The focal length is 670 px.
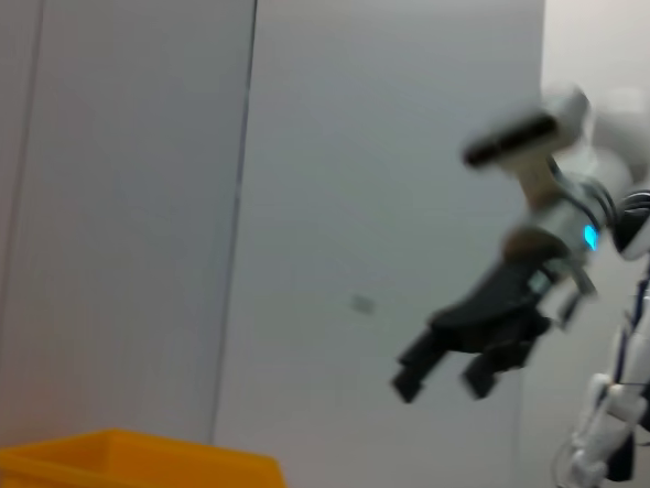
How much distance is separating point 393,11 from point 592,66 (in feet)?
5.951

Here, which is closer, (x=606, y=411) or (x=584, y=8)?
(x=606, y=411)

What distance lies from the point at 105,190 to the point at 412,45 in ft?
1.549

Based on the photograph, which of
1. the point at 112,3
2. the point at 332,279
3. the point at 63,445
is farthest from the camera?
the point at 332,279

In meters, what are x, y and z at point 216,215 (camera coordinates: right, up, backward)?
(-0.150, 0.040, -0.928)

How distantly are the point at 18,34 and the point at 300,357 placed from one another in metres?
0.528

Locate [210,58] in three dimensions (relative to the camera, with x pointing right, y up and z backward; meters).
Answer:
(-0.151, 0.246, -0.897)

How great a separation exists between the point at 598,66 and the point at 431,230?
6.316ft

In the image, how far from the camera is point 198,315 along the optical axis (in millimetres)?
893

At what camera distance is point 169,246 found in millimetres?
816

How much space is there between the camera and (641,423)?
1.820m

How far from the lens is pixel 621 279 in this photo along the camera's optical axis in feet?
7.919

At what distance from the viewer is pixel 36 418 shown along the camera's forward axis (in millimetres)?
611

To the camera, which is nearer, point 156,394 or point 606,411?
point 156,394

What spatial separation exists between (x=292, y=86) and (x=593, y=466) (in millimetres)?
1399

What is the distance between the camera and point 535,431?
95.35 inches

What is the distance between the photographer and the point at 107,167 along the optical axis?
698mm

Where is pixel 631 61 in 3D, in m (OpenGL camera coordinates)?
(1.102, 0.658, -2.461)

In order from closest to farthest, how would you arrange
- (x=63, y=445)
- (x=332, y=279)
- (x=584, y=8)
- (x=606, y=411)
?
(x=63, y=445) < (x=332, y=279) < (x=606, y=411) < (x=584, y=8)

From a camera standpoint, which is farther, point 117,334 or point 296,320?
point 296,320

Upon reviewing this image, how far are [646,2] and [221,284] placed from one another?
220.3cm

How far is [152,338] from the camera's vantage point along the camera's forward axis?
2.586 feet

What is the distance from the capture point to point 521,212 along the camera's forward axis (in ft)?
2.805
